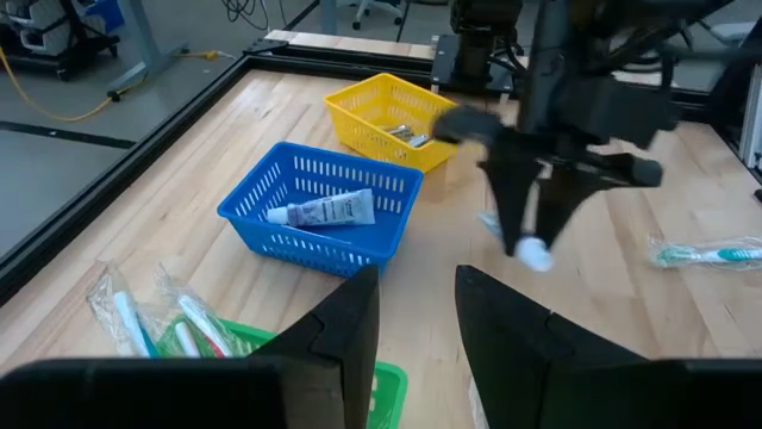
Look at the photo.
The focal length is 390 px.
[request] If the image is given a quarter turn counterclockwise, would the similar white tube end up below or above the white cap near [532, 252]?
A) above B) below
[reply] B)
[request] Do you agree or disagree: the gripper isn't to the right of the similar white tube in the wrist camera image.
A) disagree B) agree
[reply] A)
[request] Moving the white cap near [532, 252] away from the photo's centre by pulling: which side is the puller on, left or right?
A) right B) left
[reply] A)
